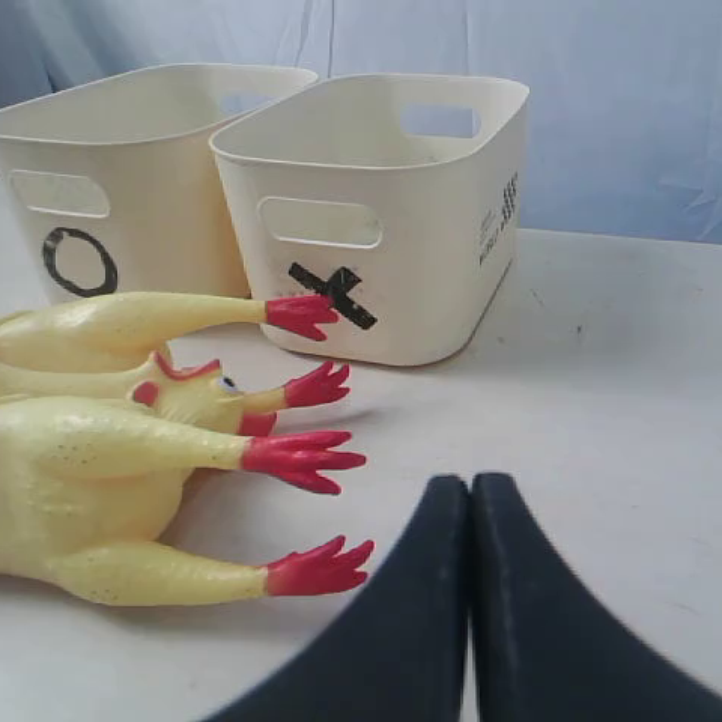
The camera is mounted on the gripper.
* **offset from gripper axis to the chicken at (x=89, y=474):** left by 0.152 m / down by 0.090 m
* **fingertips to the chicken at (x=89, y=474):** 0.242 m
